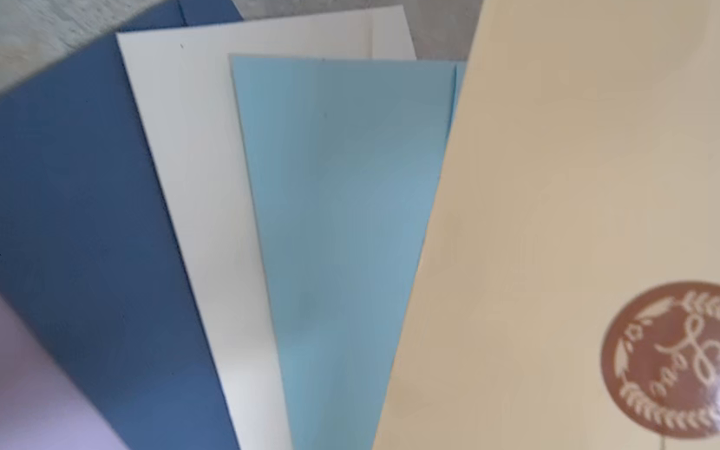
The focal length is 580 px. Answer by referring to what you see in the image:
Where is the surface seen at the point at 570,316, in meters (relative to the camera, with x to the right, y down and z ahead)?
(0.045, 0.019, 0.125)

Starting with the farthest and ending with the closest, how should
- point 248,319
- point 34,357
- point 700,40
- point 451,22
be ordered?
point 451,22 > point 248,319 > point 34,357 > point 700,40

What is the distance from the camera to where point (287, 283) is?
0.637ft

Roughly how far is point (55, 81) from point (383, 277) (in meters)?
0.119

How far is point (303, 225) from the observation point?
199 millimetres

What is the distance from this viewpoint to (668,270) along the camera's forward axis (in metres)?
0.119

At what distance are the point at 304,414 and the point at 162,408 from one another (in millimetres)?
47

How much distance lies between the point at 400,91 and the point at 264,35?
0.053 metres

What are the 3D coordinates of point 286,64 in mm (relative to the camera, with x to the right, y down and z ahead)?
(-25, -50, 201)

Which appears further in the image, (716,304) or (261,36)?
(261,36)

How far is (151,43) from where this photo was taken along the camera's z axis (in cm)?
18.2

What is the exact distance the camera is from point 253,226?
19.1 centimetres

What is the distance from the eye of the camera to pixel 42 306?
0.530ft

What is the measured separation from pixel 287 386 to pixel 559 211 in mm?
109

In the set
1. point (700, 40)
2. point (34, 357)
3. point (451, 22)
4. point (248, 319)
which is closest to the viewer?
point (700, 40)

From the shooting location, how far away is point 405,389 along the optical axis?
0.139 metres

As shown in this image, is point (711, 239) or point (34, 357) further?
point (34, 357)

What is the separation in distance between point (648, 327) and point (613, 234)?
20 millimetres

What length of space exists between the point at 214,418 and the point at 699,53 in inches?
6.11

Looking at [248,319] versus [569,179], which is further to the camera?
[248,319]

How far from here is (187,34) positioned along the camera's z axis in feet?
0.614

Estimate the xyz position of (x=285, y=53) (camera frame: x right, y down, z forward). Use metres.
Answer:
(-0.025, -0.053, 0.202)

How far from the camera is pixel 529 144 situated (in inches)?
4.92
